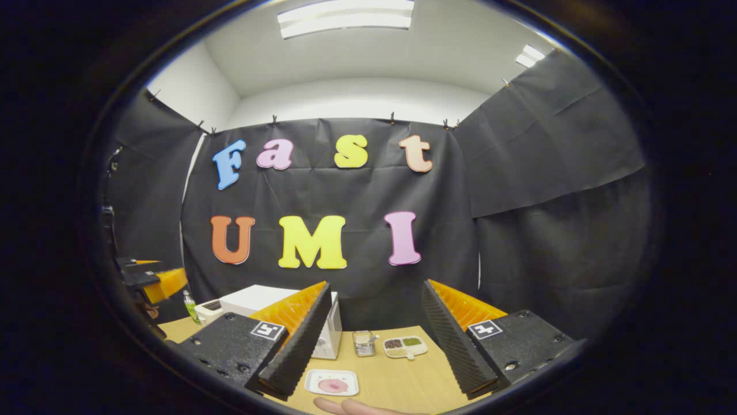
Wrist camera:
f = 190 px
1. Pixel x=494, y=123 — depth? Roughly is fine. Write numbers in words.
seventy-six centimetres
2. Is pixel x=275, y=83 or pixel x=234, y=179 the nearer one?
pixel x=234, y=179
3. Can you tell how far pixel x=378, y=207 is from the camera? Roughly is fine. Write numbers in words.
ninety-eight centimetres
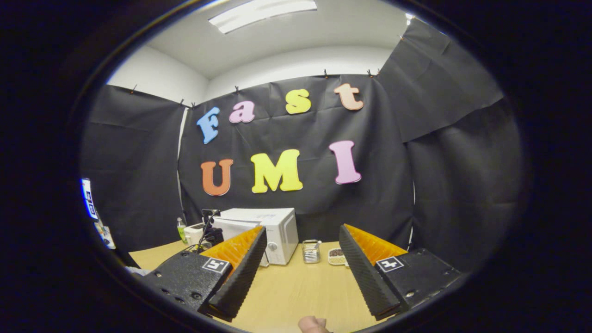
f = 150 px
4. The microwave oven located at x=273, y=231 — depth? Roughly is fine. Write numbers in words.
fifty-four centimetres
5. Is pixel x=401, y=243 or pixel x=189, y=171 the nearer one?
pixel x=401, y=243
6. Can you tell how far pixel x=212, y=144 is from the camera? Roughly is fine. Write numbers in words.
ninety-nine centimetres
